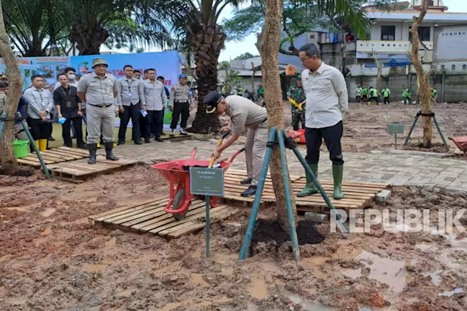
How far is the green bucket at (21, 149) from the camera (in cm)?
710.9
